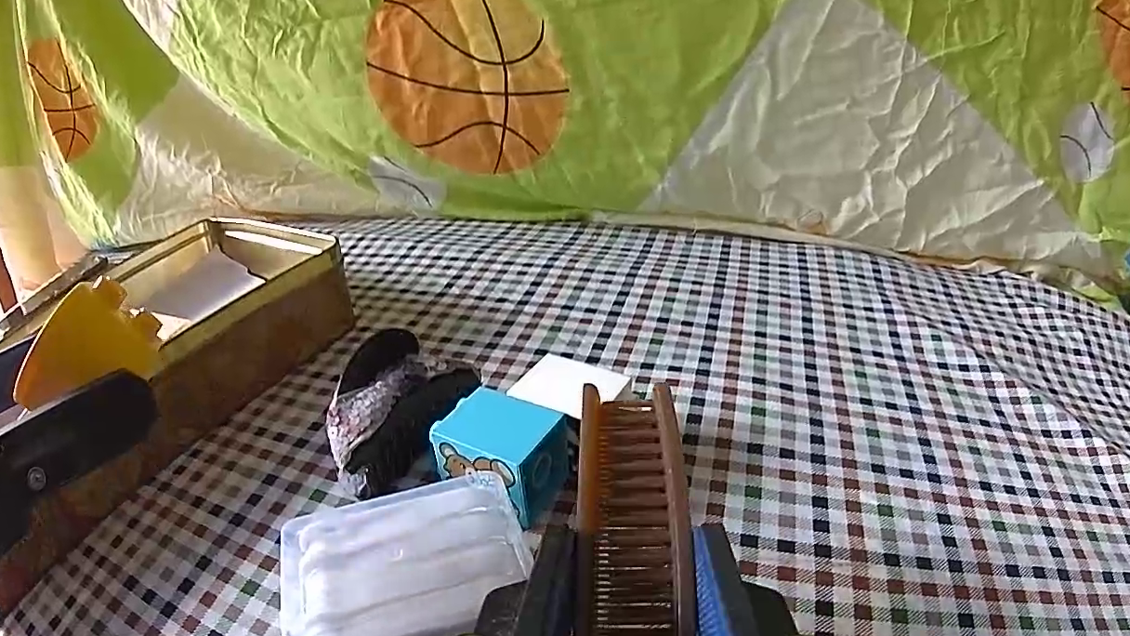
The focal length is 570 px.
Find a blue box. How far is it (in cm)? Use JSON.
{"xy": [501, 434], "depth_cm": 18.8}
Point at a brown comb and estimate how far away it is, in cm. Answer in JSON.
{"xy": [635, 548], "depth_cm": 11.7}
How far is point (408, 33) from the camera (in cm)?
32.5
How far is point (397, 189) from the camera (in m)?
0.423
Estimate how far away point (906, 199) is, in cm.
37.1
